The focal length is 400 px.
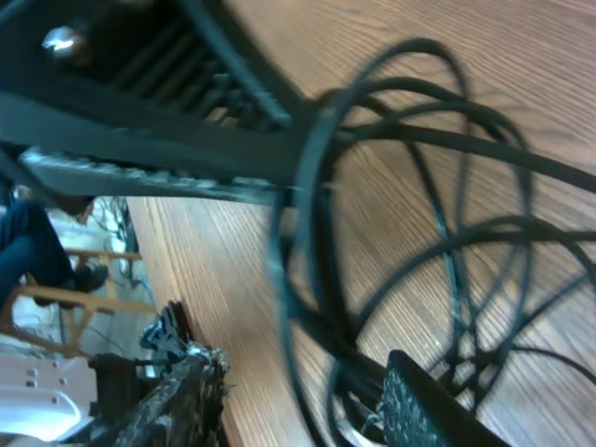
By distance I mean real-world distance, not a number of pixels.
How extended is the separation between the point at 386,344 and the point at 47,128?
0.356m

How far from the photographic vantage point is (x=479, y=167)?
37.1cm

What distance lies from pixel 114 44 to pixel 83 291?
8.078 ft

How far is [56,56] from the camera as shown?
8.5cm

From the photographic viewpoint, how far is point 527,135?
1.145 ft

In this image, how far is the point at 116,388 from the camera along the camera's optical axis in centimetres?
42.4

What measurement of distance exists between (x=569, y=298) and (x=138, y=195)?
12.49 inches

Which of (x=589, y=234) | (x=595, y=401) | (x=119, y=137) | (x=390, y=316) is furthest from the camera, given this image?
(x=390, y=316)

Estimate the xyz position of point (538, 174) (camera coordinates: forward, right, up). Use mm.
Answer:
(334, 204, 42)

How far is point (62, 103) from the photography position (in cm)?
8.3

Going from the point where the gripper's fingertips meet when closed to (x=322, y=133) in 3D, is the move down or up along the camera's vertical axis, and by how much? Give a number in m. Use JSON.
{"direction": "up", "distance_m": 0.056}

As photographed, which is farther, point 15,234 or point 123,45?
point 15,234

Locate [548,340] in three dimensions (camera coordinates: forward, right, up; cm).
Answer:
(29.9, 19.0, -8.9)

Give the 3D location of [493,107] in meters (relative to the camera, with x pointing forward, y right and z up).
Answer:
(0.378, 0.187, 0.111)

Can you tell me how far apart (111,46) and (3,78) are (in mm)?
23

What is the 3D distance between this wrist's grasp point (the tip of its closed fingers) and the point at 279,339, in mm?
397

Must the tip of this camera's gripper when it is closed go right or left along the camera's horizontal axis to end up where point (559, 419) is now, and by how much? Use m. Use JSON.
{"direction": "right", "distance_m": 0.185}

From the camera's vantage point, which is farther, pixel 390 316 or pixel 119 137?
pixel 390 316

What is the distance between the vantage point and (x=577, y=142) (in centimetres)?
32.1

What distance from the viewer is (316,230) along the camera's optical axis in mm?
95

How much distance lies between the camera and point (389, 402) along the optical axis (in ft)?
0.293

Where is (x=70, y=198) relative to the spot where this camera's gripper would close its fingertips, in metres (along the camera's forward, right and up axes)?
(0.032, -0.073, 0.042)

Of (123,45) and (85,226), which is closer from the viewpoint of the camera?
(123,45)

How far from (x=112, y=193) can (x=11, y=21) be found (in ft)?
0.144

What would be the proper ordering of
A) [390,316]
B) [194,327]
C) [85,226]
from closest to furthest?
[390,316] < [194,327] < [85,226]

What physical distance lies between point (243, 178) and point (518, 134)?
338 millimetres

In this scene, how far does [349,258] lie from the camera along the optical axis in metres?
0.442
